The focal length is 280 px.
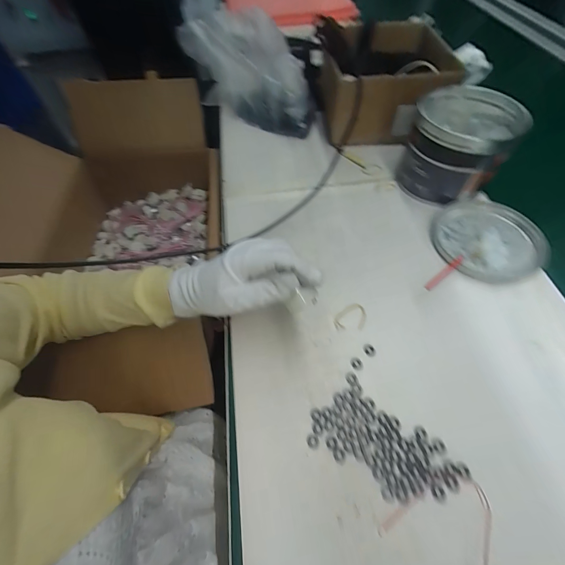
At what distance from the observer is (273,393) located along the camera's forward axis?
10.87 inches

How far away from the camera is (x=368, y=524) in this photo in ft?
0.73

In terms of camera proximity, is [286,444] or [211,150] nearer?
[286,444]

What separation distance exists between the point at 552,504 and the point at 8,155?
2.824 ft

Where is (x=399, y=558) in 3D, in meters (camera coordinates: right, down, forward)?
(0.087, 0.206, 0.211)

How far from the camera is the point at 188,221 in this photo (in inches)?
24.97

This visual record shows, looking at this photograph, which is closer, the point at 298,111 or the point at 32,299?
the point at 32,299

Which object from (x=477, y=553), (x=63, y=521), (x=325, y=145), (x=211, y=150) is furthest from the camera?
(x=211, y=150)

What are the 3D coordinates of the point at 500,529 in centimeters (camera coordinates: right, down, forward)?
(17.0, 19.2, 22.0)

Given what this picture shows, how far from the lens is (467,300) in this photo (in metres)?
0.33

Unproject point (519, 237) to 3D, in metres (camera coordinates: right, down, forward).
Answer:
(0.316, -0.060, 0.376)

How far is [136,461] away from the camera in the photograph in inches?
10.20

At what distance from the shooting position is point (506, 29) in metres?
0.98

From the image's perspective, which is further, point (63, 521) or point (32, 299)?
point (32, 299)

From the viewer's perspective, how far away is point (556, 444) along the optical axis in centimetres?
25.3

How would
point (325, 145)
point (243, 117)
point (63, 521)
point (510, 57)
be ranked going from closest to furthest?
point (63, 521)
point (325, 145)
point (243, 117)
point (510, 57)

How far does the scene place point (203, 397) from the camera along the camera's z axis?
1.500 feet

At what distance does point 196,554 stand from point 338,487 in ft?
0.56

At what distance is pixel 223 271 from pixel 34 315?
0.21m

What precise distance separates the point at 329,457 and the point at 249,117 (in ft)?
1.85

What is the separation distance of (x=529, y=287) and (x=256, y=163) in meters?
0.43

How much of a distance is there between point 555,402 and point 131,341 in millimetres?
518

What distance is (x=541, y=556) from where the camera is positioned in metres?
0.21
